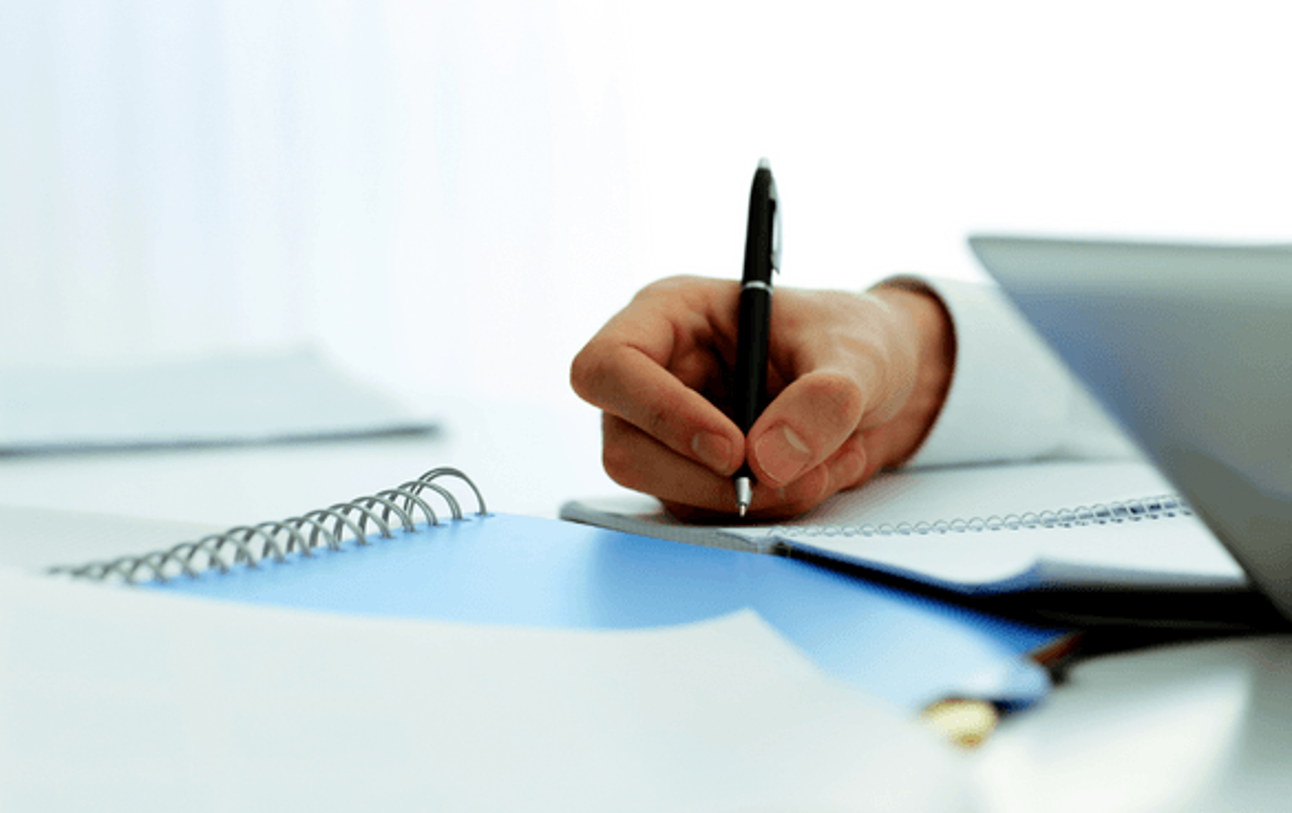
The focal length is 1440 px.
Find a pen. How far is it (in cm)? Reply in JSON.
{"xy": [754, 314], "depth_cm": 52.5}
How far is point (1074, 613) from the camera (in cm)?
37.1
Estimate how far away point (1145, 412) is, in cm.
32.5
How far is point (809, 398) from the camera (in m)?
0.471
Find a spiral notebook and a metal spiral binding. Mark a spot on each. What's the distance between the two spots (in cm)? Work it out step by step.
Spiral notebook: pixel (592, 584), depth ≈ 40.5 cm
Metal spiral binding: pixel (283, 535), depth ≈ 42.6 cm
Offset across the image ≈ 9.3 cm
Depth offset = 42.6 − 40.5 = 2.1 cm
Total distance = √(offset across the image² + depth offset²) = √(9.3² + 2.1²) = 9.5 cm
